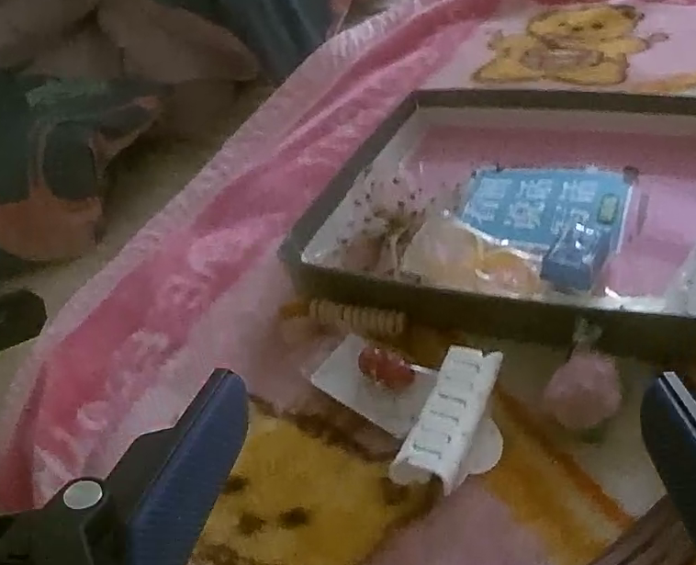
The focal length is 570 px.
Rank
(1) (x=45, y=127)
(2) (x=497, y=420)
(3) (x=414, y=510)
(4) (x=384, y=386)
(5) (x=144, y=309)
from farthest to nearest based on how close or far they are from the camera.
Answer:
(1) (x=45, y=127) > (5) (x=144, y=309) > (4) (x=384, y=386) > (2) (x=497, y=420) > (3) (x=414, y=510)

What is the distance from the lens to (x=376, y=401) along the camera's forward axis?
29.9cm

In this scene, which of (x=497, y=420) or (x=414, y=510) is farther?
(x=497, y=420)

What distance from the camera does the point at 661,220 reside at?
325 mm

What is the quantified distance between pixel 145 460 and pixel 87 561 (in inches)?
1.06

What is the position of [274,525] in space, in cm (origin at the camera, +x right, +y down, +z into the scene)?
(-4.1, 12.2, 26.5)

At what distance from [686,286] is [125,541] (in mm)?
297

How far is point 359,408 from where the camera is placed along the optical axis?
30.2 centimetres

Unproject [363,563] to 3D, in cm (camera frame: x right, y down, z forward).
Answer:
(0.3, 12.9, 23.6)

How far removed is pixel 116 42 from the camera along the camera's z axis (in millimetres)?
634

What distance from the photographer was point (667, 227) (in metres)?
0.32

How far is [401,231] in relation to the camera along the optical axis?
0.37 meters

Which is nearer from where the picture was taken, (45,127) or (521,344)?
(521,344)

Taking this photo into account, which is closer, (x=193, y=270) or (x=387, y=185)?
(x=387, y=185)

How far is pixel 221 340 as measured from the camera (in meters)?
0.38

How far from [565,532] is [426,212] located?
0.717ft

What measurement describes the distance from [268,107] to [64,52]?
0.32 metres

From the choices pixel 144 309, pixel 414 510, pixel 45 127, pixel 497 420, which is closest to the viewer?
pixel 414 510

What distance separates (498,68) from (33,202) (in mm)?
504

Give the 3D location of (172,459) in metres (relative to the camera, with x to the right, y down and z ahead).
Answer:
(-0.033, 0.033, 0.097)

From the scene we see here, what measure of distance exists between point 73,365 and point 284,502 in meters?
0.23

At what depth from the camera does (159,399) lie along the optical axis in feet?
1.18

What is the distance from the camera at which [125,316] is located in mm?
436
